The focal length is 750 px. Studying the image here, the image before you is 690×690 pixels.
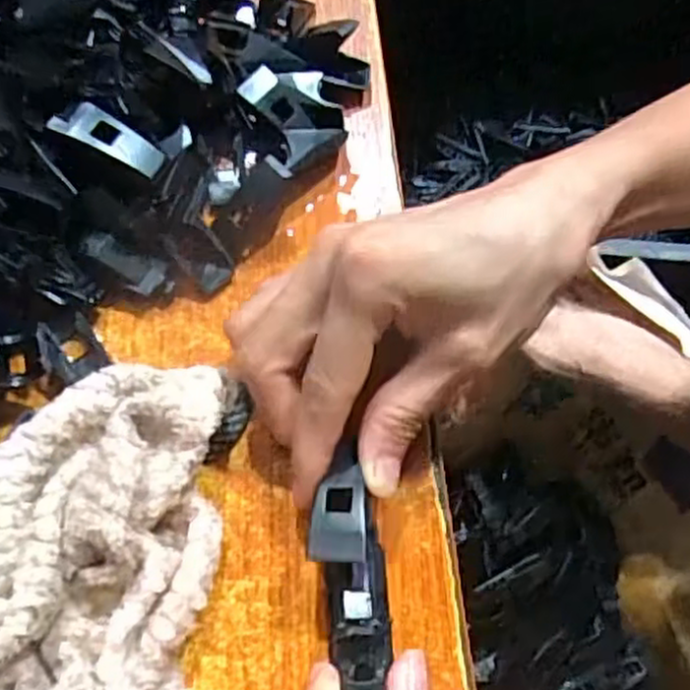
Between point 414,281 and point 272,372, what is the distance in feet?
0.18

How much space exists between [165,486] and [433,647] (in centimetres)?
9.6

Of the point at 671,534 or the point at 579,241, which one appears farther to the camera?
the point at 671,534

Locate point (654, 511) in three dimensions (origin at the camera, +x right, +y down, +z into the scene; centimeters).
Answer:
(24.4, 13.0, 62.3)

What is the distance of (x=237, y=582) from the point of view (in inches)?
9.79

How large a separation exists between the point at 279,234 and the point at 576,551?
46.2cm

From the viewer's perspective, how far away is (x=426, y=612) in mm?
246

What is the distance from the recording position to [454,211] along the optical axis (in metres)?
0.23

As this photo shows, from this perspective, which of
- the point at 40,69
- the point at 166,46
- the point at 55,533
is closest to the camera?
the point at 55,533

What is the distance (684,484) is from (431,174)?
45.0cm

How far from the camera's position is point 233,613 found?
24.5cm

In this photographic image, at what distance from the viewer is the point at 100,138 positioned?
0.26 metres

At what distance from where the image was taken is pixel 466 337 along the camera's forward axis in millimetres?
228

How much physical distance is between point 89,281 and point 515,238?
15.4cm

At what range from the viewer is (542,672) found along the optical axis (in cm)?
62.2

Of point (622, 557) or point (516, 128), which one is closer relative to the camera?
point (622, 557)

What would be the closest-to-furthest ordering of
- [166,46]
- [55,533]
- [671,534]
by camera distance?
[55,533] → [166,46] → [671,534]

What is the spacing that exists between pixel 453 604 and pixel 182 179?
17.5 cm

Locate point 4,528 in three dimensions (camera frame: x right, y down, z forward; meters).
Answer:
(-0.102, 0.054, 0.226)

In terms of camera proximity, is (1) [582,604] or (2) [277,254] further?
(1) [582,604]

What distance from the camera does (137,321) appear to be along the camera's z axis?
282 mm

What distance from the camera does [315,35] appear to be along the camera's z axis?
0.31 metres

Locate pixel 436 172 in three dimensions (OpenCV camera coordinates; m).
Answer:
(0.108, -0.207, 0.882)
